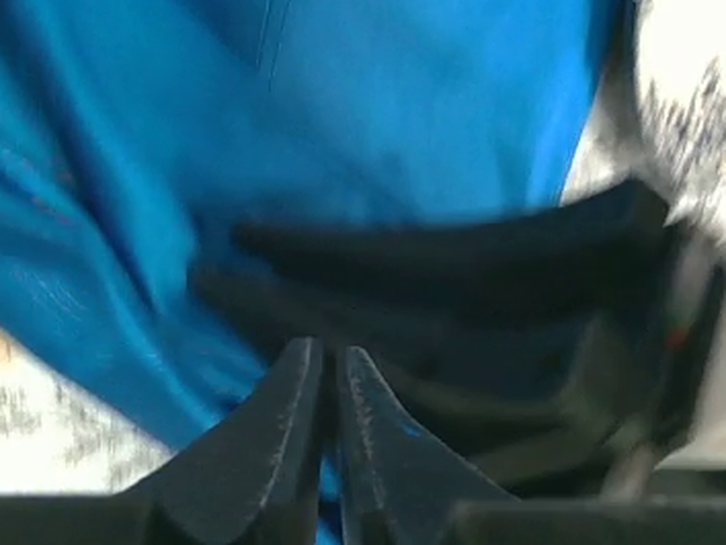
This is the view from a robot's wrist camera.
Estimate the camera's range to the point at (552, 189). Use a full sentence.
Answer:
The distance between the lens and the point at (552, 189) is 0.359 metres.
Tell me the distance between the camera and the point at (37, 490). Use a full sentence.
Answer:
Seen from the camera, the point at (37, 490) lies at a depth of 0.236 metres.
From the camera, how far is the point at (179, 173)? Use a full sentence.
Answer:
The camera is separated from the point at (179, 173) by 0.222 metres.
